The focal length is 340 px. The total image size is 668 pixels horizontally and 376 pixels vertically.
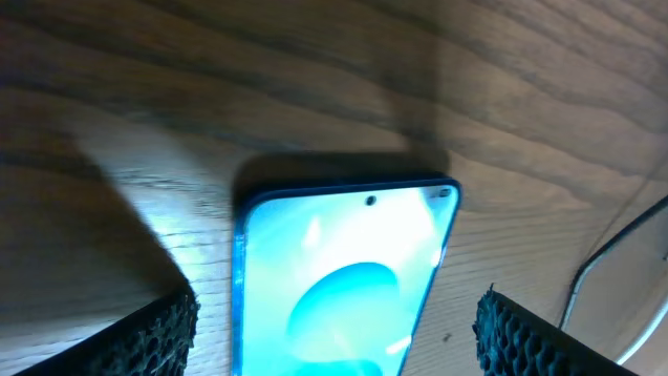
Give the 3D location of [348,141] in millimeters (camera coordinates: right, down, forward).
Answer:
(4, -13, 98)

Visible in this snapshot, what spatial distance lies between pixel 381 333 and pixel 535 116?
105 mm

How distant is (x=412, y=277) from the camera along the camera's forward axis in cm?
12.7

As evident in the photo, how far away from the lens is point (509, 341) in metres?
0.079

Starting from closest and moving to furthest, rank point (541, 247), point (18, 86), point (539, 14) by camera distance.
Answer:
point (18, 86)
point (539, 14)
point (541, 247)

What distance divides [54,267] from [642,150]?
26.5 cm

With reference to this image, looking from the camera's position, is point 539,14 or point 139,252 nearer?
point 139,252

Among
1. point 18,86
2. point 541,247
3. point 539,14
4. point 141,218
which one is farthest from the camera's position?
point 541,247

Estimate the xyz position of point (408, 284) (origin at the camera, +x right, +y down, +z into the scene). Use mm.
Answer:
(28, 36, 127)

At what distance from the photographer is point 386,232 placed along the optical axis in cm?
10.9

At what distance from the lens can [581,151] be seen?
0.159 metres

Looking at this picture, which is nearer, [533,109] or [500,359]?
[500,359]

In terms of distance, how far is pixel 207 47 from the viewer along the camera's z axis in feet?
0.235

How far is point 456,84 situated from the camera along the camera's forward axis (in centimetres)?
10.7

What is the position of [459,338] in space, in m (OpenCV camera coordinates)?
(0.071, 0.084, 0.189)

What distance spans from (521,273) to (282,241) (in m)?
0.155

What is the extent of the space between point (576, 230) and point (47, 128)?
0.784 feet

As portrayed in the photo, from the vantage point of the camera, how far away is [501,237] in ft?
0.526

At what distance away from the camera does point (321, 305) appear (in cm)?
11.2

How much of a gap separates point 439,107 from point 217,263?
82 mm

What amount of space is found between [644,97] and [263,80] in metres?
0.188

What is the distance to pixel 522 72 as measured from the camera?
118 millimetres

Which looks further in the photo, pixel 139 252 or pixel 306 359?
pixel 306 359
